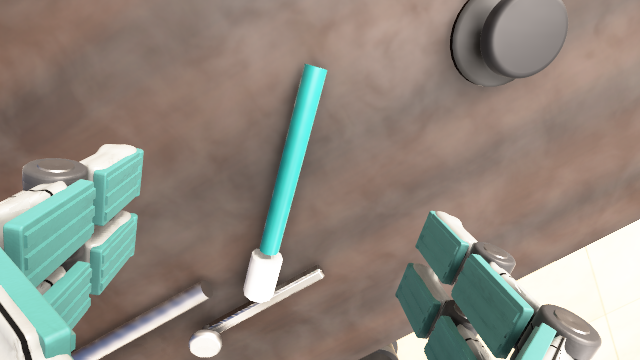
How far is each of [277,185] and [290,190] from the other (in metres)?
0.010

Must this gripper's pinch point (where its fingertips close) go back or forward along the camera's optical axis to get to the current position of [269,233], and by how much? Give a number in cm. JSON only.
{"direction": "forward", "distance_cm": 11.3}

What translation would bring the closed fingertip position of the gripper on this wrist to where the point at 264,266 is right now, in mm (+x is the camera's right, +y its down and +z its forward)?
(-29, 46, 118)

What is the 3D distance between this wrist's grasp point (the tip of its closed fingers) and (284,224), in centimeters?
11.6

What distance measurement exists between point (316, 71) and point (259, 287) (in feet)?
0.567

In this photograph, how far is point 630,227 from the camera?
4.354 feet

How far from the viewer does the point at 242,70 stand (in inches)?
9.04

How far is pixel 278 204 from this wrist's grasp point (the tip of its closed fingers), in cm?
10.6

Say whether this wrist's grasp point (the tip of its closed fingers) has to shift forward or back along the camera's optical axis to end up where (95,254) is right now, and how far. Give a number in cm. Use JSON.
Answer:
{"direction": "back", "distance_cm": 3.5}

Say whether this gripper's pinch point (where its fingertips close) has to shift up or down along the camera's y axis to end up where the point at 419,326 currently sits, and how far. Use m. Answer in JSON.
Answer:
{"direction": "down", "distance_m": 0.039}

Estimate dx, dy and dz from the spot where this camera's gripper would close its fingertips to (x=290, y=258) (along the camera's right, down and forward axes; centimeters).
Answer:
(-1.0, 4.5, 14.1)

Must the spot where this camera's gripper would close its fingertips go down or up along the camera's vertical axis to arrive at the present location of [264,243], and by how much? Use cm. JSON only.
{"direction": "down", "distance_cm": 2.8}

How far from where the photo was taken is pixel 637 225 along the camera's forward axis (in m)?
1.327

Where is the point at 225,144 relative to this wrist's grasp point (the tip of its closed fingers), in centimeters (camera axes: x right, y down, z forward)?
(-5.5, -4.8, 10.0)

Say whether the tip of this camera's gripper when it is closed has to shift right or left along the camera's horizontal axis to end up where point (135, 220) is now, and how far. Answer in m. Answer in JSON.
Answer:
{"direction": "left", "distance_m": 0.059}

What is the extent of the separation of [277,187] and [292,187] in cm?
1.1

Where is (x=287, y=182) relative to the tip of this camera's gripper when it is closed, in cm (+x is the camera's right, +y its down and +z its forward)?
(-0.9, -2.0, 9.9)

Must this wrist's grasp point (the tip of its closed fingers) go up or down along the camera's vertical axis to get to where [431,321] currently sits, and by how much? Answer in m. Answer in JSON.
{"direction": "down", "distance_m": 0.036}

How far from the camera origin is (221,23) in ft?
0.715

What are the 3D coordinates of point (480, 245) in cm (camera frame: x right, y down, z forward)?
(6.0, 2.4, 12.4)
